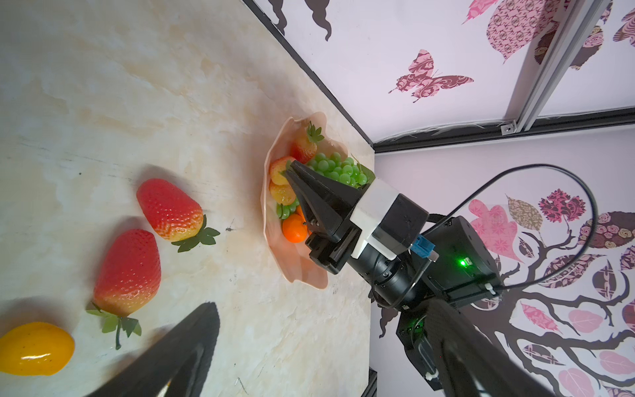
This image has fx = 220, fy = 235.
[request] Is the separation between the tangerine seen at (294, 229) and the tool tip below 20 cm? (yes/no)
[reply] no
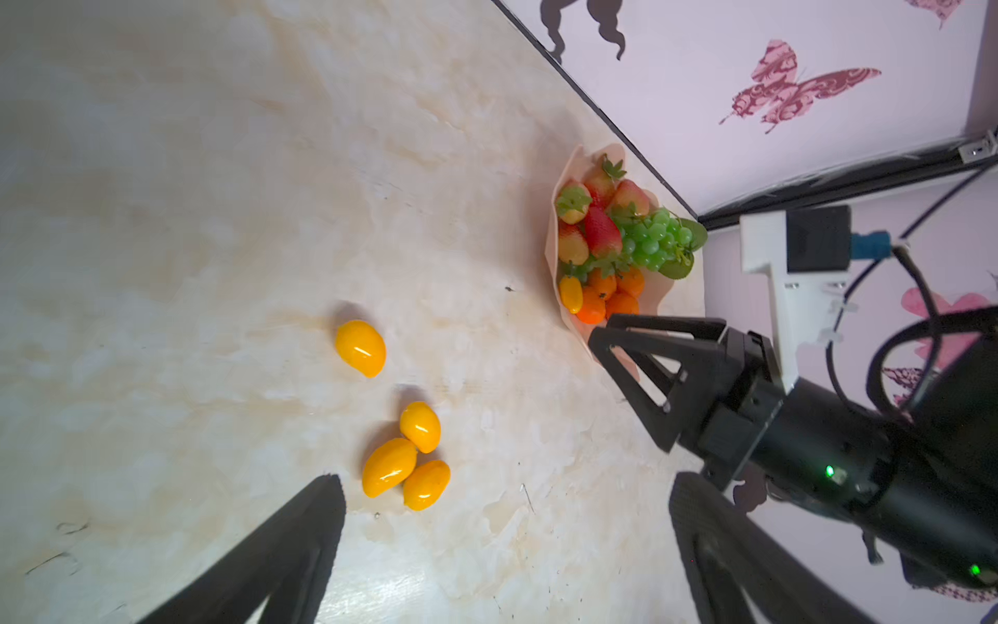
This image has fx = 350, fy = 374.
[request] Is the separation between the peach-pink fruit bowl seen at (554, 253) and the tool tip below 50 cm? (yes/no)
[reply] yes
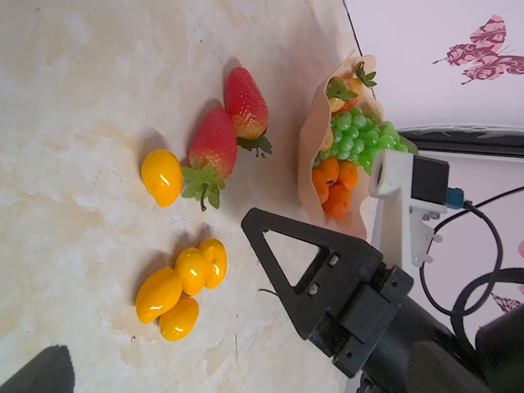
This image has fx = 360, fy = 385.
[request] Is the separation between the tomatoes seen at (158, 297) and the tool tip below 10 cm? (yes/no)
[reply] no
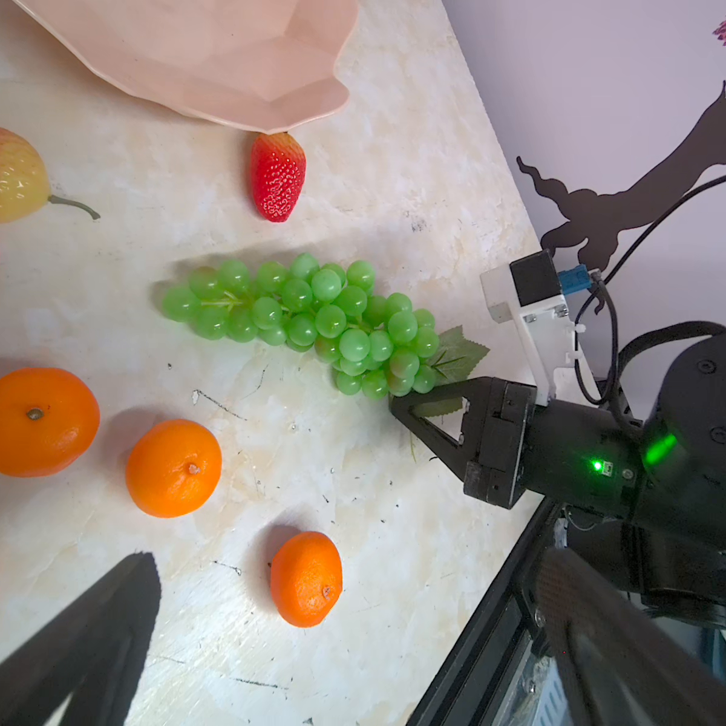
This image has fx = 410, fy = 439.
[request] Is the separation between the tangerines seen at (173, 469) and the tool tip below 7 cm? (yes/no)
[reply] no
